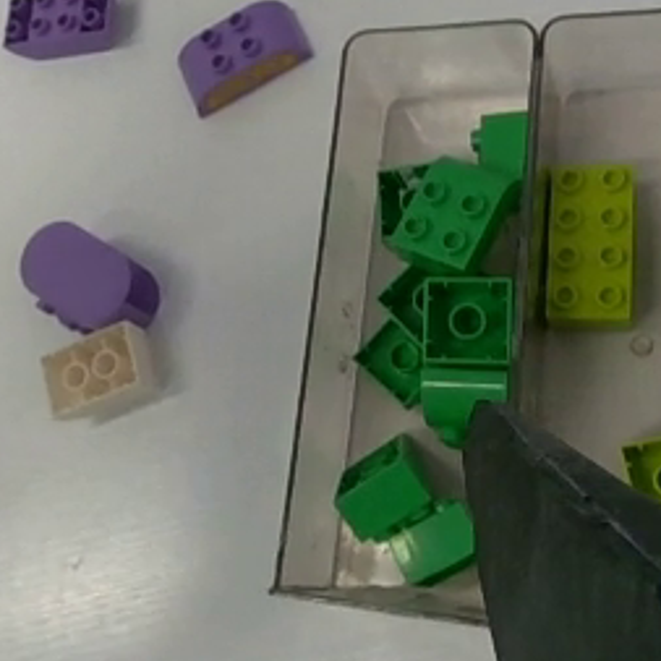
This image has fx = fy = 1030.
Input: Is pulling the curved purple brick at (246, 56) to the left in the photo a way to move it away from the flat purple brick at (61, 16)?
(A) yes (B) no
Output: B
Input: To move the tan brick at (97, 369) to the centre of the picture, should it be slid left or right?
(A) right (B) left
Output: A
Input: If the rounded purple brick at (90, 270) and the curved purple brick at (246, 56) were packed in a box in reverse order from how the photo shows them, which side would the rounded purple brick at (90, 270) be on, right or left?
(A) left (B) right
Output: B
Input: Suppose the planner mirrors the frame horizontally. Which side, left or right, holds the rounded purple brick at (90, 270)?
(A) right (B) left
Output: A
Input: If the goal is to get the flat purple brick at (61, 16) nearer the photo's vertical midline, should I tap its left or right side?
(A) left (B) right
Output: A
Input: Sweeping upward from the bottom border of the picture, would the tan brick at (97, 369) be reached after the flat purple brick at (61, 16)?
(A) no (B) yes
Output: A
